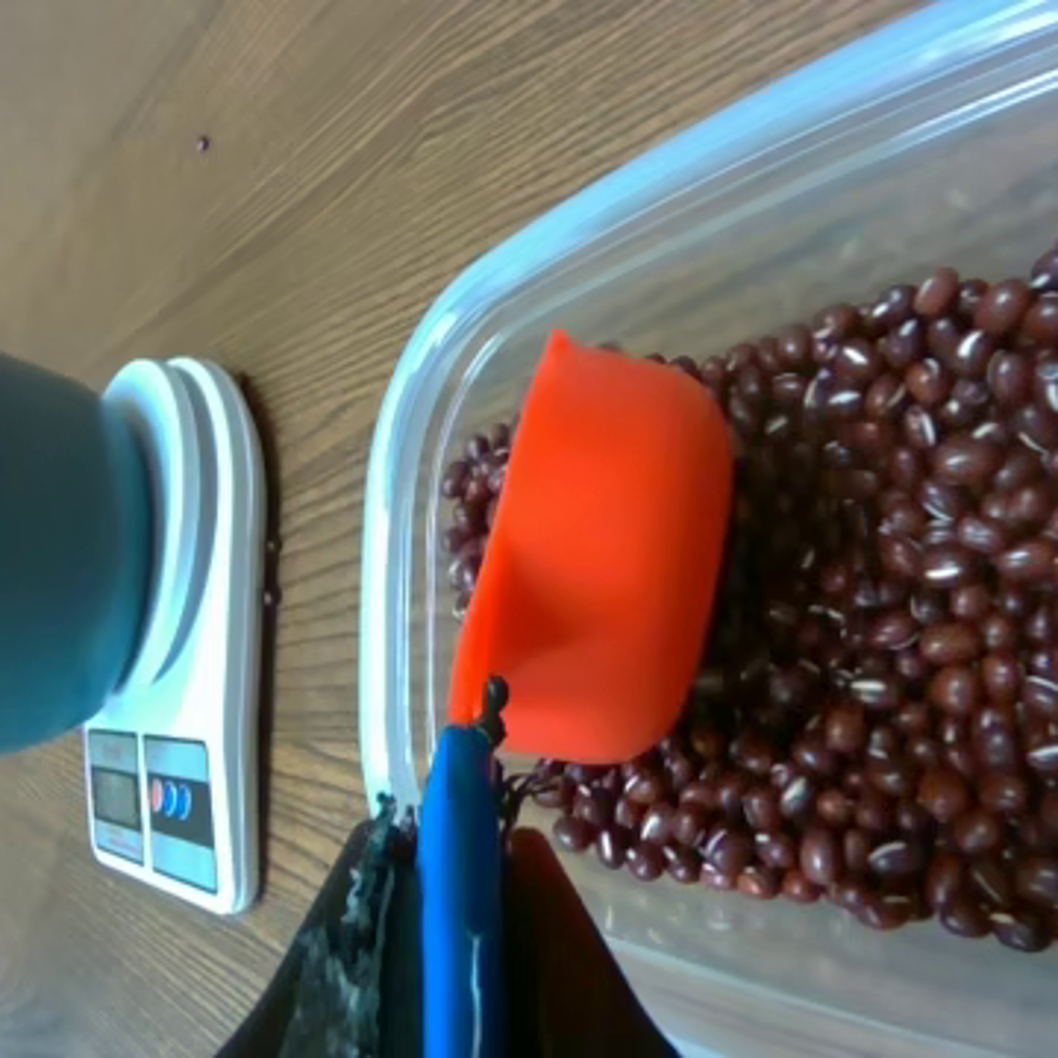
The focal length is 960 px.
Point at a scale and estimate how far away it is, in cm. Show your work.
Location: (171, 736)
Edge pixels: (170, 891), (180, 359)
Apparent size = sqrt((180 - 170)^2 + (891 - 359)^2) = 532 px
Real size ≈ 21.1 cm
Distance from the camera = focal length * real size / apparent size = 960 * 21.1 / 532 = 38.1 cm
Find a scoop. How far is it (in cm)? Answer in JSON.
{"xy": [595, 586], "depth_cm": 12.3}
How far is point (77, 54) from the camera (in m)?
0.560
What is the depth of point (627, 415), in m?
0.129
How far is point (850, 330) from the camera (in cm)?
14.5
